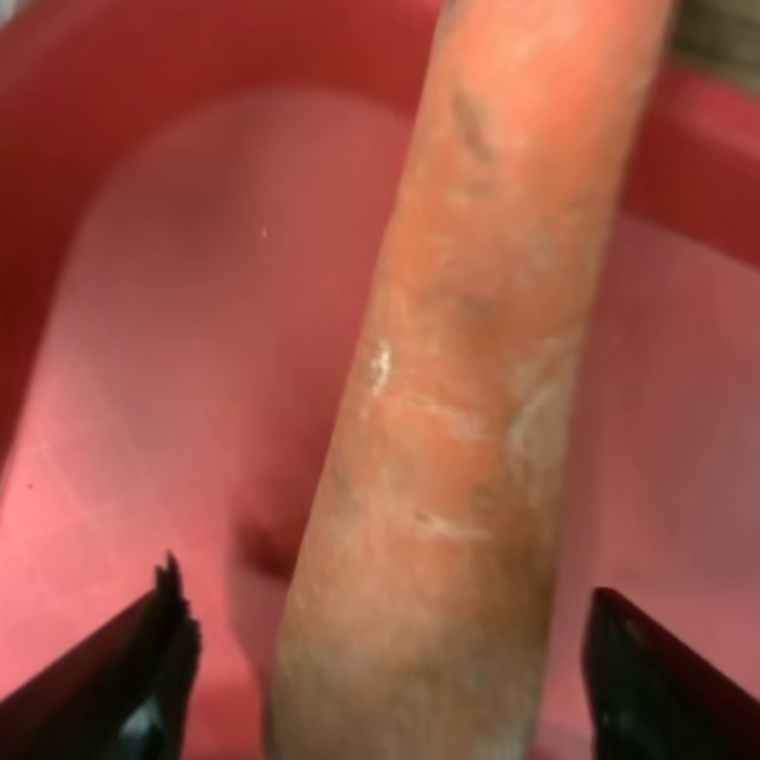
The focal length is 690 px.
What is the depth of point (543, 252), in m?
0.069
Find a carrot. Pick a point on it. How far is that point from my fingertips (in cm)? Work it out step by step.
Where the fingertips would meet: at (383, 624), depth ~ 9.5 cm
Carrot: at (419, 609), depth ~ 7.6 cm
Forward = object depth - fingertip depth = 7.6 - 9.5 = -1.9 cm
Right of the fingertips ~ 0.4 cm
Down from the fingertips ~ -0.8 cm
Straight-line distance = sqrt(forward**2 + right**2 + down**2) = sqrt((-1.9)**2 + 0.4**2 + (-0.8)**2) = 2.1 cm
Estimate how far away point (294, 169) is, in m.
0.096
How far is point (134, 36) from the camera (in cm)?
8.3
